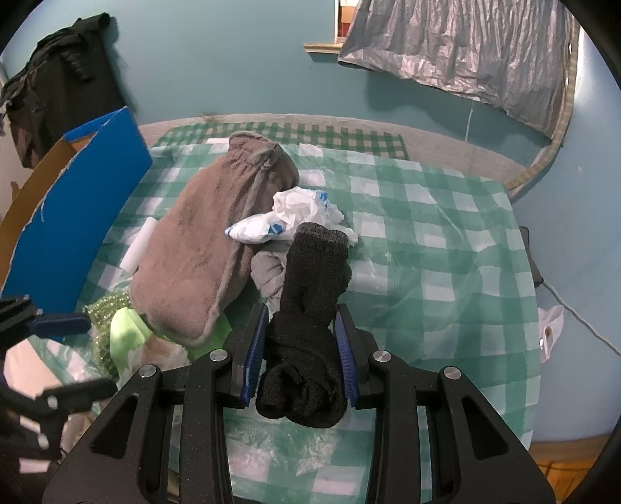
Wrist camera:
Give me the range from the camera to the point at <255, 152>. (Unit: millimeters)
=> 204
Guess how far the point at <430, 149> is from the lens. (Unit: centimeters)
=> 87.4
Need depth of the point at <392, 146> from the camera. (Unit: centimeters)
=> 81.9
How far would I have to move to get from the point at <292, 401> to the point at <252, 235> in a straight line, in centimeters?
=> 10.9
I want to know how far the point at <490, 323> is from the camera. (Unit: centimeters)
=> 16.8
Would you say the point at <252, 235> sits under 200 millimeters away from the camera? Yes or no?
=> Yes
